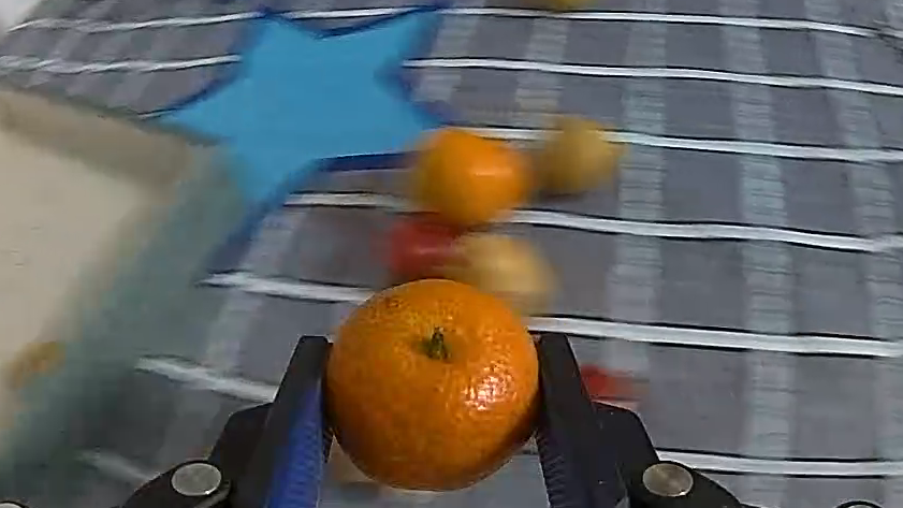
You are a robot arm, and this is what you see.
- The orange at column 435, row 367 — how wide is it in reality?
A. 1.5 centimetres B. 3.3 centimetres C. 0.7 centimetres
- B
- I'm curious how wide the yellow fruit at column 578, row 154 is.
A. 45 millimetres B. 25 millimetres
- B
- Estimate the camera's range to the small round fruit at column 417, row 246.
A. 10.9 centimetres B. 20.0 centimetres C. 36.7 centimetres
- B
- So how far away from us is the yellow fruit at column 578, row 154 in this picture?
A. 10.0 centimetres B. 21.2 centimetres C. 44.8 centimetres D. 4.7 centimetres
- B
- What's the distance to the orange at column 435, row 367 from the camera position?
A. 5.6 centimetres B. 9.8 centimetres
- B
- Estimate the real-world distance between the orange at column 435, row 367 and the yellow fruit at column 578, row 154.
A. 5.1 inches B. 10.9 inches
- A
